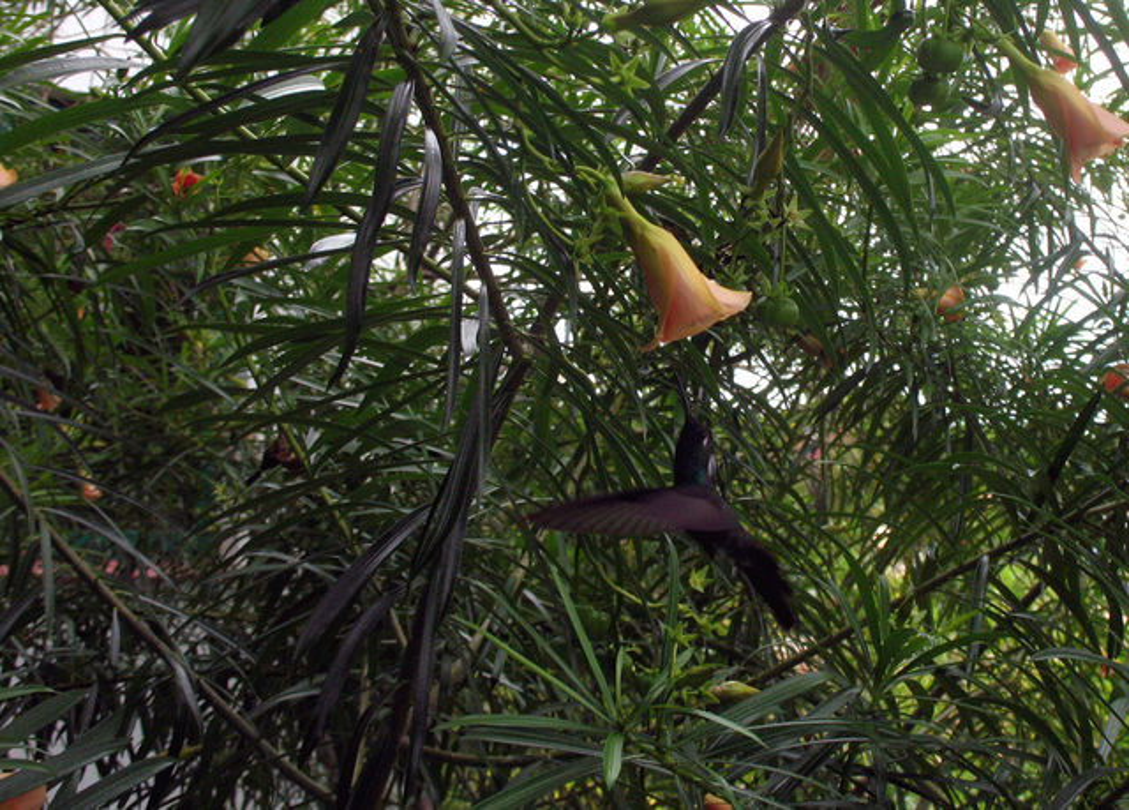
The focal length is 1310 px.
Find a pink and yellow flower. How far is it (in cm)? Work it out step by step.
Position in the image: (676, 281)
Edge pixels: (613, 195), (710, 325)
Apparent size = sqrt((710 - 613)^2 + (325 - 195)^2) = 162 px
Actual size: about 5.5 cm
Distance from the camera = focal length * actual size / apparent size = 1310 * 5.5 / 162 = 44.5 cm
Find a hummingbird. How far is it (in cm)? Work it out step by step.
Position in the image: (683, 514)
Edge pixels: (531, 514), (789, 588)
Apparent size = sqrt((789 - 531)^2 + (588 - 514)^2) = 268 px
Actual size: about 9.2 cm
Distance from the camera = focal length * actual size / apparent size = 1310 * 9.2 / 268 = 45.0 cm
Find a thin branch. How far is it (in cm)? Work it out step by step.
Position in the image: (918, 595)
Edge pixels: (752, 680), (1105, 493)
Apparent size = sqrt((1105 - 752)^2 + (680 - 493)^2) = 399 px
Actual size: about 18.1 cm
Distance from the camera = focal length * actual size / apparent size = 1310 * 18.1 / 399 = 59.4 cm
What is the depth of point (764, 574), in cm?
48.9
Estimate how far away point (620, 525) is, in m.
0.42
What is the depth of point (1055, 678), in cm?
57.4
